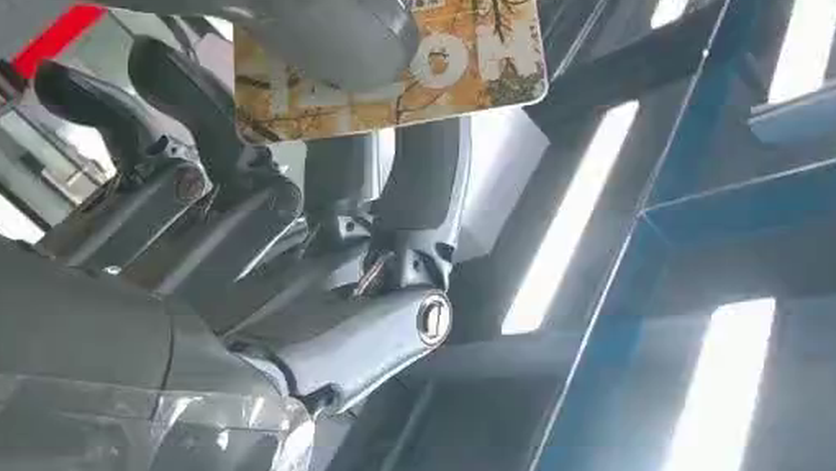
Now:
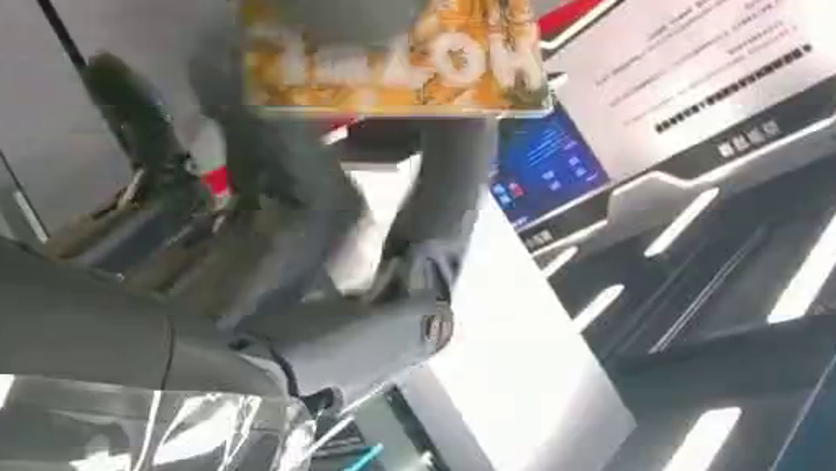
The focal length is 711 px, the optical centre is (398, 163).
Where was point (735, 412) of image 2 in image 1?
[633, 105]
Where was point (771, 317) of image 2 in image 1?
[653, 24]
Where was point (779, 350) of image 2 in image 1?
[662, 50]
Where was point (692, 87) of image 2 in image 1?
out of view
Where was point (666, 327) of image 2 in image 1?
[561, 56]
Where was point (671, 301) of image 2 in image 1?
[562, 33]
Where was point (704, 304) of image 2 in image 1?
[591, 29]
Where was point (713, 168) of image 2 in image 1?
out of view
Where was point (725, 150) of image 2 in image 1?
out of view
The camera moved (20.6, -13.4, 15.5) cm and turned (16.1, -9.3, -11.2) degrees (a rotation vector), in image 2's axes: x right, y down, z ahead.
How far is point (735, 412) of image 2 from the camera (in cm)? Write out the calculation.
In image 1: (633, 105)
Lens distortion: small
With the camera's turn undone = (633, 105) rotated by (-16.1, 9.3, 11.2) degrees = (765, 374)
Disparity in y = 374 - 412 = -38 px
Pixels from centre = 374 - 163 = 211 px
Depth = (focal length * move down - pixels from centre * move ahead) / disparity = (711 * (-13.4) - 211 * 15.5) / (-38) = (-9527.4 - 3270.5) / (-38) = -12797.9 / (-38) = 336.8 cm
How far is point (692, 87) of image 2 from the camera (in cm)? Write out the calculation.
In image 1: out of view, so can't triangulate
Depth: about 707.5 cm
